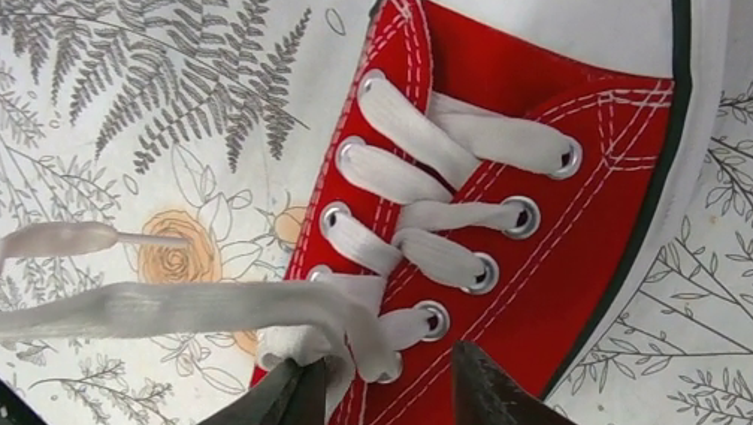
Looking down the gripper's axis, the fingertips are behind the floral cloth at (78,65) by 5.6 in.
Taken left-right from the claw, the shoe at (504,186) is located 1.0 in to the right.
The approach depth from the fingertips to the shoe at (504,186) is about 1.1 in.
